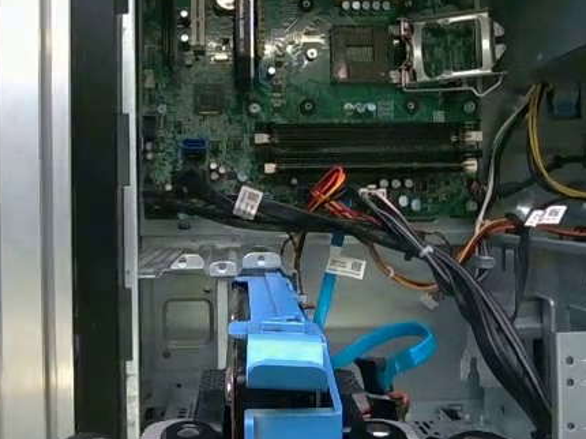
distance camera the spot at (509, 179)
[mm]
420
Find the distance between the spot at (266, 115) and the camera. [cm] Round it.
39
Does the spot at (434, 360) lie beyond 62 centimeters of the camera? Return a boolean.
False
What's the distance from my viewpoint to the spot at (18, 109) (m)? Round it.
0.38
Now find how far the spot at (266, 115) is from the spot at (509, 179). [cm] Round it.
19
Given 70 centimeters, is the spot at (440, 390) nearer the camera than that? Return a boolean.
True
